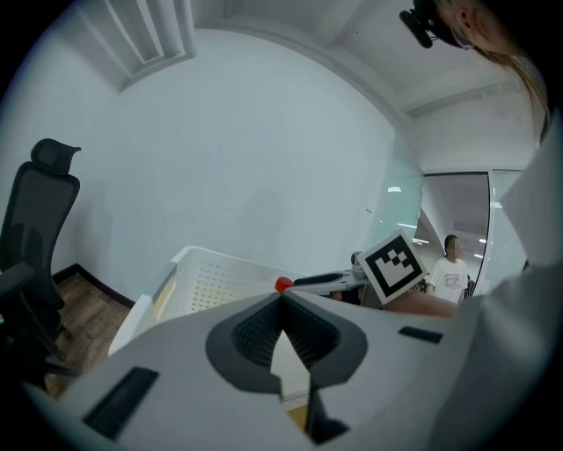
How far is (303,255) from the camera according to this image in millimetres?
906

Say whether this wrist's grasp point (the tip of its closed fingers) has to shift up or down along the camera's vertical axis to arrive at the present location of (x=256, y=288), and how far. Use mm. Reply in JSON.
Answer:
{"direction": "down", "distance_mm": 99}

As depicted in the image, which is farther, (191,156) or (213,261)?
(191,156)

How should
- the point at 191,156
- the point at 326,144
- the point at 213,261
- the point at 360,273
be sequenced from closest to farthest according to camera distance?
1. the point at 360,273
2. the point at 213,261
3. the point at 191,156
4. the point at 326,144

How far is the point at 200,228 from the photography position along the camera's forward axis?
689 mm

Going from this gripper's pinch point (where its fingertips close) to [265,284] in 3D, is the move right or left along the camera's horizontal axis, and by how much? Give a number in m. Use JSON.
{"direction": "left", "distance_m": 0.049}

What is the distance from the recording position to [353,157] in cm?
92.9

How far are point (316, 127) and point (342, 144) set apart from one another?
252mm

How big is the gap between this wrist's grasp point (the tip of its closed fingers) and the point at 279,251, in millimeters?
747

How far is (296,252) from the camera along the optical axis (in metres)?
0.884

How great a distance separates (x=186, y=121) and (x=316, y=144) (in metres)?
0.849

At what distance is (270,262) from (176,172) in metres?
0.793

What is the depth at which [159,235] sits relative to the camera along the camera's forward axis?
2.026 ft

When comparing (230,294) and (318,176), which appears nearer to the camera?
(230,294)

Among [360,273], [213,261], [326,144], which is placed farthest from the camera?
[326,144]

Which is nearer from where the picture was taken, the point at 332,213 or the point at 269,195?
the point at 269,195

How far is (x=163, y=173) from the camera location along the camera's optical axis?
0.581m

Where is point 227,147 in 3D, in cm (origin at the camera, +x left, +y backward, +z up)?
(31.5, -67.2, 45.1)

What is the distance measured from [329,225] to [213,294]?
856mm

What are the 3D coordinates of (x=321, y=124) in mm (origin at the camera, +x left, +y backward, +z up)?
(-291, -816, 742)

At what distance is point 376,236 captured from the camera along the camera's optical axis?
3.665 ft

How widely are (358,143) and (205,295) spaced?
1.370 metres

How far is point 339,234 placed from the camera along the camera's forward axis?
975mm

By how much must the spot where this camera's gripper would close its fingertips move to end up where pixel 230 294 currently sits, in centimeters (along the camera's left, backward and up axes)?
(12.8, -17.1, -11.0)

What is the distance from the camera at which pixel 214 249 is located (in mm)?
725

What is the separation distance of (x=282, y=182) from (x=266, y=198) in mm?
145

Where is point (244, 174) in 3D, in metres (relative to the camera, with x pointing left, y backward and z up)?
(0.218, -0.723, 0.293)
